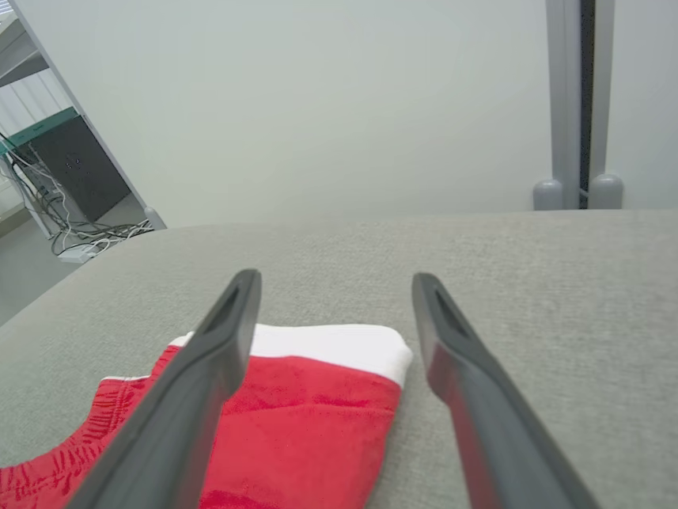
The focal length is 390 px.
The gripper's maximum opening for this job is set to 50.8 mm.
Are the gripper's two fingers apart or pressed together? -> Apart
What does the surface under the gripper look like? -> Grey, speckled and flat
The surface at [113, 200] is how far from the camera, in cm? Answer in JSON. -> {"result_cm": 189.7}
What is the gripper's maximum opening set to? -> 50.8 mm
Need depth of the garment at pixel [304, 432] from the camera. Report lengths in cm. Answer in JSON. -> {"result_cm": 15.8}
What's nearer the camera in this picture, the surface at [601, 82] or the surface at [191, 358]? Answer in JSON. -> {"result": "surface at [191, 358]"}
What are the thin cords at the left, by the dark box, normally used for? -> Carrying power or data
